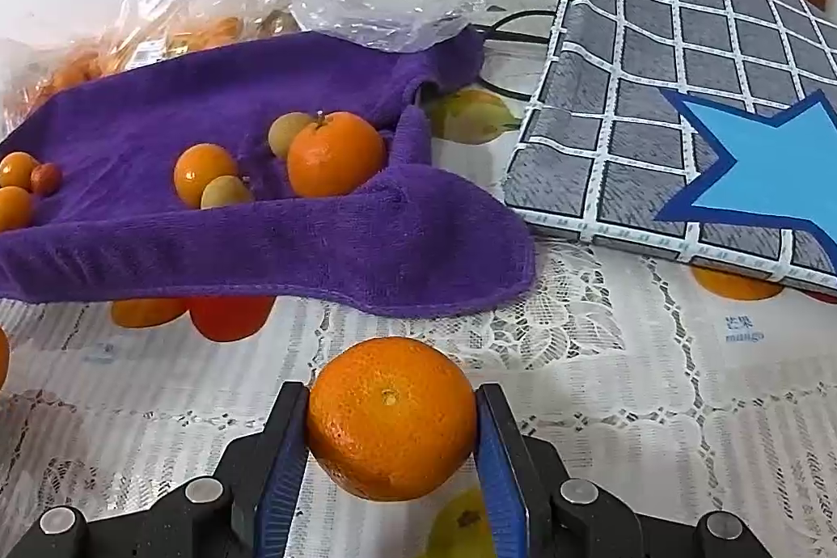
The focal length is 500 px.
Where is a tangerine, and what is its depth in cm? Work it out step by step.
Location: (392, 411)
Endpoints: (307, 419), (476, 419)
Span in the image = 476 - 307 = 169 px
Actual span ~ 3.8 cm
Distance from the camera = focal length * actual span / span in the image = 500 * 3.8 / 169 = 11.2 cm
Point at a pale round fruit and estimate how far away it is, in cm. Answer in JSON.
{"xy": [221, 192], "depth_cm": 20.1}
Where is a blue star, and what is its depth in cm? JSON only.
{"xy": [792, 170], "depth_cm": 16.5}
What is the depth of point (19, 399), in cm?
16.6
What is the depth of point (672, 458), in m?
0.119
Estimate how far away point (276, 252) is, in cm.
17.3
